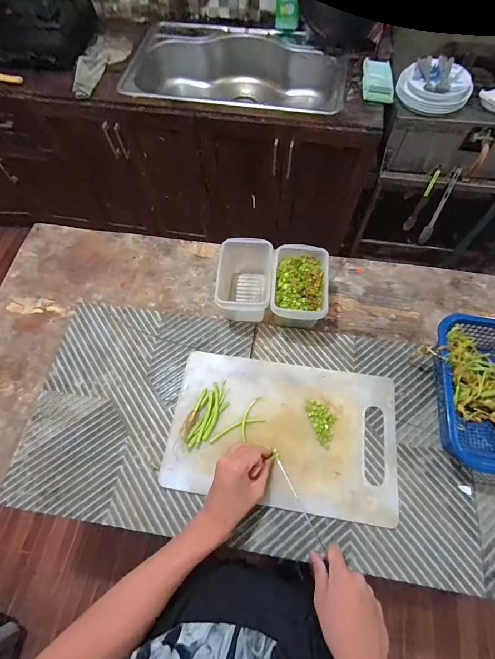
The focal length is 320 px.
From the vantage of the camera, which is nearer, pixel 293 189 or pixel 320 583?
pixel 320 583

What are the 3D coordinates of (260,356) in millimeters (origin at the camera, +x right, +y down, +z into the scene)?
(25, 54, 649)

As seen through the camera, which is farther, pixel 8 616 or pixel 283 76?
pixel 283 76

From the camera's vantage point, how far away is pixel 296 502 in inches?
20.92

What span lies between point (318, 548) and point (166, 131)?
4.770ft

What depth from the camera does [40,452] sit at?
1.915 ft

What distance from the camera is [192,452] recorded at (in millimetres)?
567

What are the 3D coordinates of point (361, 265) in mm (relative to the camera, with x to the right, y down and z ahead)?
(256, -145, 724)

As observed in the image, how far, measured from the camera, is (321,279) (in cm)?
62.4

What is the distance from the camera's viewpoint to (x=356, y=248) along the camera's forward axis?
1720 millimetres

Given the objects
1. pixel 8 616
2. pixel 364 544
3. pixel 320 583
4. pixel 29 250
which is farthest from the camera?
pixel 8 616

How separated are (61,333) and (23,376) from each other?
10.9 centimetres

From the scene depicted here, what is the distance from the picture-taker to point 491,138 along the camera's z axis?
3.393 ft

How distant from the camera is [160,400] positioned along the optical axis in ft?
2.03

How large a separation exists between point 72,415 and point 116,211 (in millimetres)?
1549

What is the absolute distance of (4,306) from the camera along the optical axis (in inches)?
28.30

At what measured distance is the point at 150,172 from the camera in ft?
4.82

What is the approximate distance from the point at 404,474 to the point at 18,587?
1544 millimetres

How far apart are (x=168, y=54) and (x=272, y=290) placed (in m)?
1.41

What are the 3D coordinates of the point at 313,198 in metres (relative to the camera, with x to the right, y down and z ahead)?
(0.273, -0.542, 1.330)

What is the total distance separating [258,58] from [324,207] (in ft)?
2.44

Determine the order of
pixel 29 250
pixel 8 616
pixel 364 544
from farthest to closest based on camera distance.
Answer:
pixel 8 616 → pixel 29 250 → pixel 364 544

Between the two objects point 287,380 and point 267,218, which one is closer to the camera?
point 287,380
